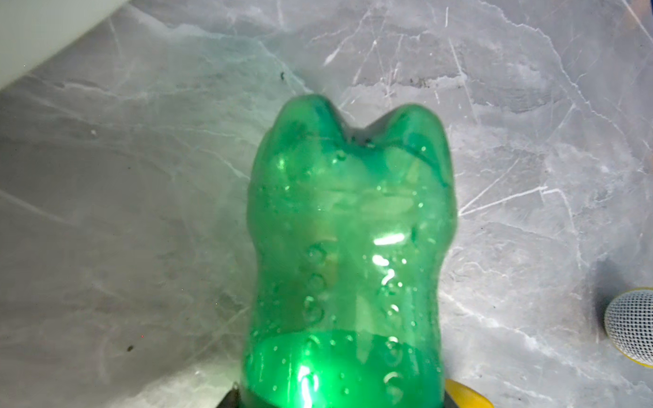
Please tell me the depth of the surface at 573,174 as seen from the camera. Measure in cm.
Depth: 23.5 centimetres.
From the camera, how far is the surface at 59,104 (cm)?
Somewhere near 11.5 centimetres.
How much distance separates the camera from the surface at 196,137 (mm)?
Its depth is about 132 millimetres.
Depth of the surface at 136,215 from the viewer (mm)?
Somewhere near 121 millimetres.
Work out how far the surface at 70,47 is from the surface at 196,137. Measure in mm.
The distance is about 48 millimetres.
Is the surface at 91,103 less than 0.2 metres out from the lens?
Yes.
